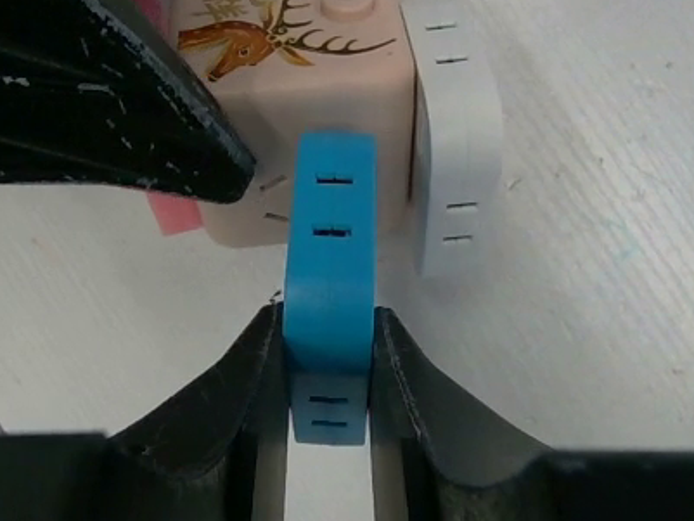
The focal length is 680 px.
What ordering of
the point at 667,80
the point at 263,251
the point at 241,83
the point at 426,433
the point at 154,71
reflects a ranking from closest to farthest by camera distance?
1. the point at 426,433
2. the point at 154,71
3. the point at 241,83
4. the point at 667,80
5. the point at 263,251

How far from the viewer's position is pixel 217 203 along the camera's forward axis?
0.149m

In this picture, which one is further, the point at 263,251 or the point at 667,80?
the point at 263,251

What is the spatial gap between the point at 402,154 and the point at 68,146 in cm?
7.5

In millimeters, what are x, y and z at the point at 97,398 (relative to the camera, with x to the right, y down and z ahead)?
(-92, 51, 251)

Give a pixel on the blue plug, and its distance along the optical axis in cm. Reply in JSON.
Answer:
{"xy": [331, 205], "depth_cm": 13.0}

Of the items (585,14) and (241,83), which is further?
(585,14)

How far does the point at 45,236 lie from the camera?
0.809ft

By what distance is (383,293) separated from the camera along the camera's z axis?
0.226 meters

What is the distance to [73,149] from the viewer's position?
0.429 feet

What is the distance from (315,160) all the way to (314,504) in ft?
0.485

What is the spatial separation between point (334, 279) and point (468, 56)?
0.215 feet

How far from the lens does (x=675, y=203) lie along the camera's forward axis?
0.678 feet

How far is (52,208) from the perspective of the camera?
0.245m

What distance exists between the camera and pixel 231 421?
0.281ft

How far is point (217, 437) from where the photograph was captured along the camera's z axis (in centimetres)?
7.9

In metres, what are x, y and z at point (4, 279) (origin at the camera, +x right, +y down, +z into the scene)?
(-0.128, 0.007, 0.252)

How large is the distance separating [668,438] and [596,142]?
0.313ft
